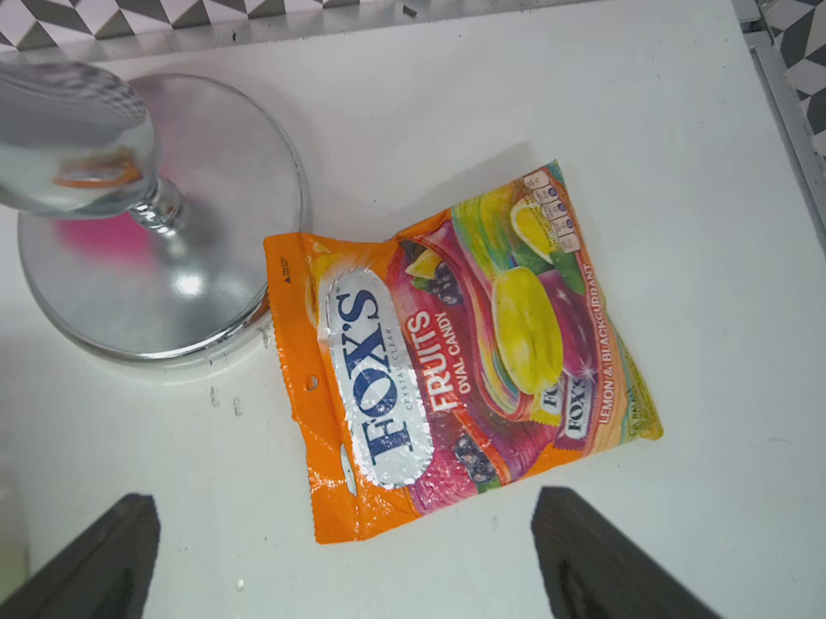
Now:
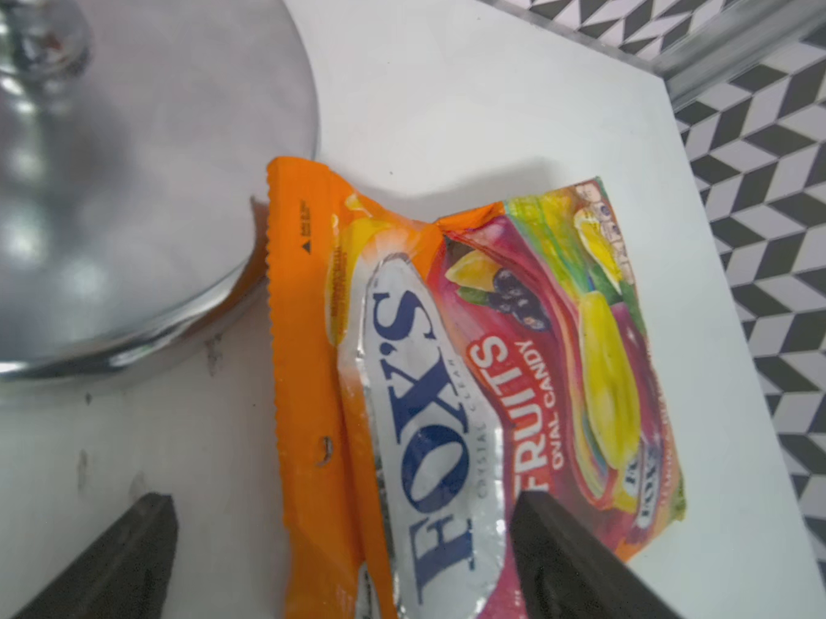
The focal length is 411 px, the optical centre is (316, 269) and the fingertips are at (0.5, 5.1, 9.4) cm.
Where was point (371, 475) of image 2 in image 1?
[338, 395]
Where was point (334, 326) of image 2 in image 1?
[314, 317]
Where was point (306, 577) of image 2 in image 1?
[312, 447]
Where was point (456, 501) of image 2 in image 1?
[393, 411]
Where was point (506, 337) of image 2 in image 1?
[430, 311]
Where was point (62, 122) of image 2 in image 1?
[184, 230]
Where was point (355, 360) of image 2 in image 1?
[324, 335]
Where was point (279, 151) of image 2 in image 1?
[272, 227]
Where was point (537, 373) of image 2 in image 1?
[445, 333]
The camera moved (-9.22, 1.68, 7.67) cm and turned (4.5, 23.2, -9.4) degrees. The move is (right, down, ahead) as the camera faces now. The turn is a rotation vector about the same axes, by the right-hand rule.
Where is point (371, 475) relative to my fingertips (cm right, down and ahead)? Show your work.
Match in image 1: (338, 395)
Lens distortion: small
With the camera's turn undone = (338, 395) rotated by (-4.5, -23.2, 9.4) degrees = (137, 430)
Parallax in x = 137 - 371 = -234 px
Pixels from centre = 137 - 316 = -179 px
Depth = (focal length × move right - pixels from centre × move ahead) / parallax = (411 × (-9.22) - (-179) × 7.67) / (-234) = (-3789.42 - (-1372.93)) / (-234) = -2416.49 / (-234) = 10.3 cm
Right of the camera ≈ 1.4 cm
Down from the camera ≈ 4.8 cm
Offset = (right, down, depth) - fingertips = (1.4, 4.8, 10.3) - (0.5, 5.1, 9.4) = (0.9, -0.3, 0.9) cm
Between the fingers? maybe
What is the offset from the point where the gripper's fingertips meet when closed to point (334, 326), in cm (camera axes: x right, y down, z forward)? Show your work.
Match in image 1: (314, 317)
Lens distortion: small
With the camera's turn undone = (314, 317) rotated by (-4.5, -23.2, 9.4) degrees = (125, 341)
Parallax in x = 125 - 334 = -209 px
Pixels from centre = 125 - 316 = -191 px
Depth = (focal length × move right - pixels from centre × move ahead) / parallax = (411 × (-9.22) - (-191) × 7.67) / (-209) = (-3789.42 - (-1464.97)) / (-209) = -2324.45 / (-209) = 11.1 cm
Right of the camera = (x - centre x) × depth / focal length = (334 - 316) × 11.1 / 411 = 0.5 cm
Down from the camera = (y - centre y) × depth / focal length = (326 - 269) × 11.1 / 411 = 1.5 cm
Offset = (right, down, depth) - fingertips = (0.5, 1.5, 11.1) - (0.5, 5.1, 9.4) = (0.0, -3.6, 1.7) cm
Between the fingers? no
